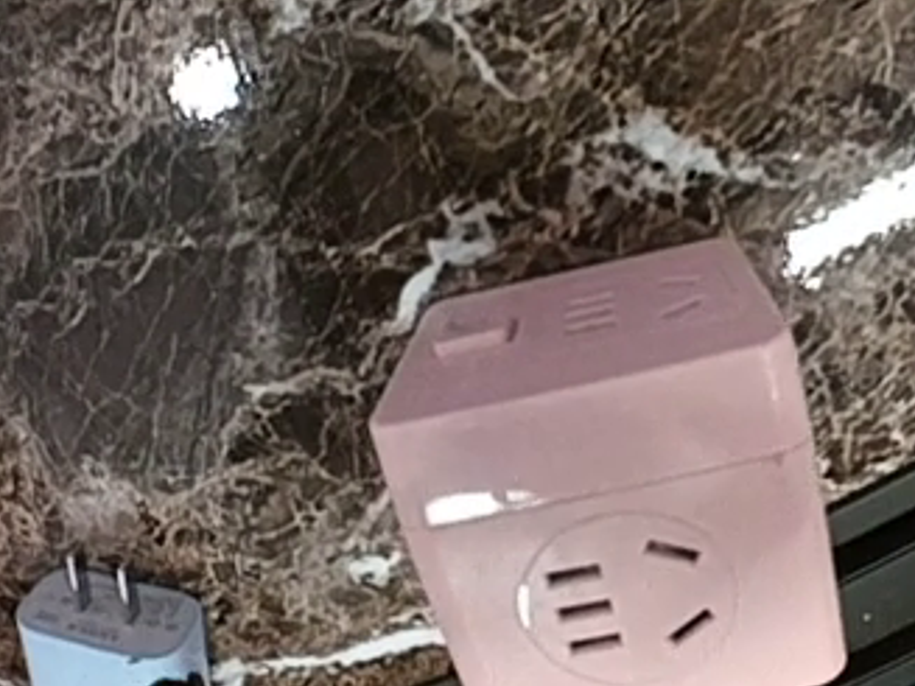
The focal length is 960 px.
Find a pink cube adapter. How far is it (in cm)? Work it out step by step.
Location: (591, 435)
Opposite edges: (408, 543), (813, 453)
Apparent size = √((813 − 408)² + (543 − 453)²) = 415 px
Real size ≈ 5.7 cm
Distance from the camera = focal length × real size ÷ apparent size = 960 × 5.7 ÷ 415 = 13.2 cm
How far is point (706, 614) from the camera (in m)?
0.129
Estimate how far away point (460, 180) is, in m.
0.176
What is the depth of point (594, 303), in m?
0.156
